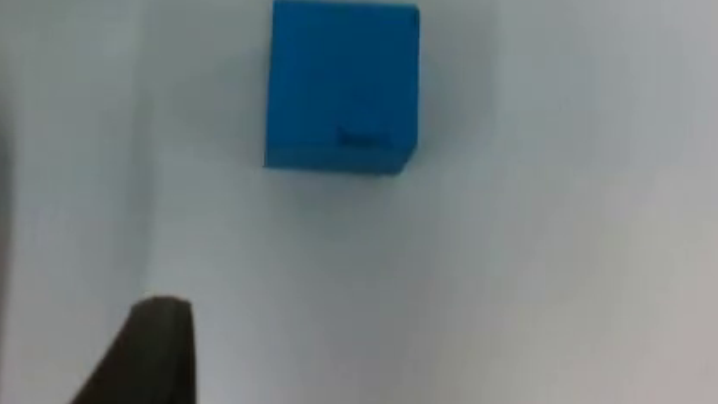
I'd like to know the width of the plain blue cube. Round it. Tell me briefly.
It's about 5cm across.
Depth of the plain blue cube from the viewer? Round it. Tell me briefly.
That's 35cm.
